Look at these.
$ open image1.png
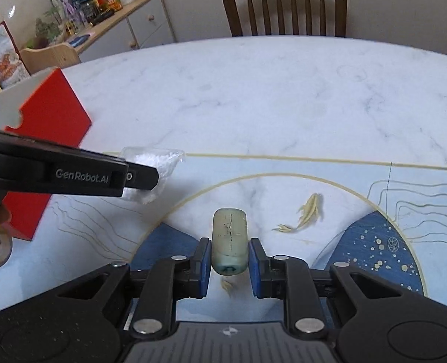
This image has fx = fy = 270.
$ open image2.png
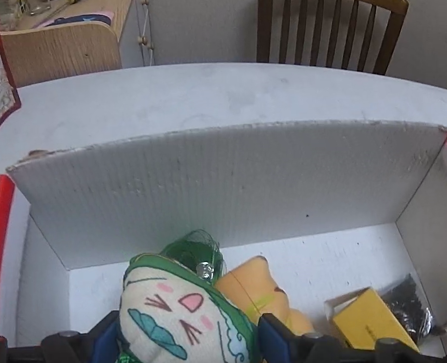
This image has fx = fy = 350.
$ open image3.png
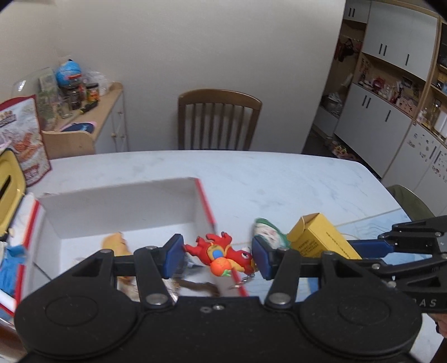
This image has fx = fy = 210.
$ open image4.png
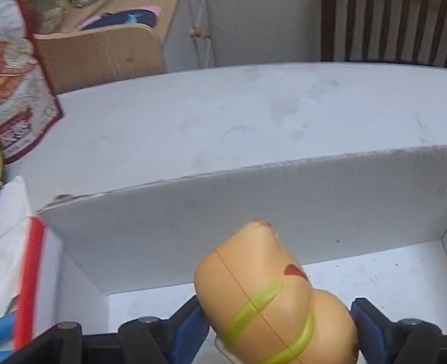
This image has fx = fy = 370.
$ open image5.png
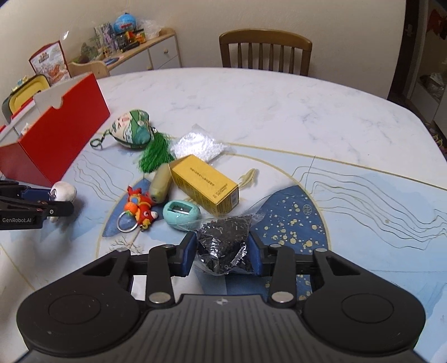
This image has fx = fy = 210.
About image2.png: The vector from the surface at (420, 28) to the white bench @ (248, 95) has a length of 41.1 in.
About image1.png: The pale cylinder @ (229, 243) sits 5.6 in from the camera.
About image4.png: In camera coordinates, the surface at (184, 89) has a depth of 16.7 in.
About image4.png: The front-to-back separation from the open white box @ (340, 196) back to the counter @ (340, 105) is 6.6 in.
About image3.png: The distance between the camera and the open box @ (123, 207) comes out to 12.3 in.
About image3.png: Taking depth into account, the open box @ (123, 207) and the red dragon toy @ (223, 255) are 9.2 in apart.
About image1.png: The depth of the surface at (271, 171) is 10.1 in.
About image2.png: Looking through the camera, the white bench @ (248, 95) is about 15.0 in away.
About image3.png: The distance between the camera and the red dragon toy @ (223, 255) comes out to 5.6 in.
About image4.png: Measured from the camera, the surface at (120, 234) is 8.6 in away.
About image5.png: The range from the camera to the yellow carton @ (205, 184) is 7.9 in.
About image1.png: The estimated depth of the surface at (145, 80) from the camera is 16.9 in.
